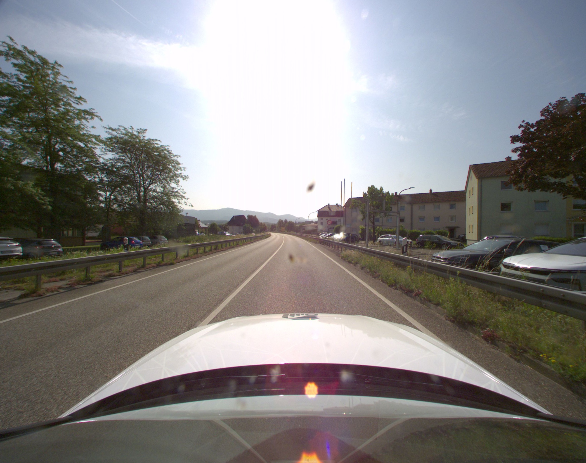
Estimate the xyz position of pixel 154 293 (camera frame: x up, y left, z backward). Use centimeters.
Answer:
(-161, 366, -563)

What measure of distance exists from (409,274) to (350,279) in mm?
1928

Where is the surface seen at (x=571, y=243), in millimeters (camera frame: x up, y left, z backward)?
(-309, -6369, -5087)

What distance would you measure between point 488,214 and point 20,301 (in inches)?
1463

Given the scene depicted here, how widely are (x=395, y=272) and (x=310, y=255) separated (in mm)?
7825

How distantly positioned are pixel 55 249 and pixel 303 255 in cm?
1785

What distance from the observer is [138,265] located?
9.69m

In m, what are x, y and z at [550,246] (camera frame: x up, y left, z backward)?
(-0.41, -6.39, -5.53)

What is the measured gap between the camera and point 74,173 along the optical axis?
22.5 metres

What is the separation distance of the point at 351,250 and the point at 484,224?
24501 millimetres

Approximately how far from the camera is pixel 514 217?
25623 millimetres

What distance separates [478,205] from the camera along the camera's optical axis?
27352mm

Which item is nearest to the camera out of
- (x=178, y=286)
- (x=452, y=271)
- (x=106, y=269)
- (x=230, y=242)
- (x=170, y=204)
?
(x=452, y=271)

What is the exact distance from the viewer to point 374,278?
6.90 metres

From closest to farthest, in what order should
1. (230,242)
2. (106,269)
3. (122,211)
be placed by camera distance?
(106,269) < (230,242) < (122,211)

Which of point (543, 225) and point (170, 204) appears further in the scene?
point (170, 204)

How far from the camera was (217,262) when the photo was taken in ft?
37.1

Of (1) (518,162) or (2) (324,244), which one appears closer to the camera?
(1) (518,162)

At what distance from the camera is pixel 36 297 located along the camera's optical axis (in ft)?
18.0

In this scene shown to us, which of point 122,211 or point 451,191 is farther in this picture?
point 451,191

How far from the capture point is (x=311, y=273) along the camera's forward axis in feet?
26.4

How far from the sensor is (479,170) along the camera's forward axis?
2897 centimetres

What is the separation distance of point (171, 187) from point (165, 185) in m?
1.72
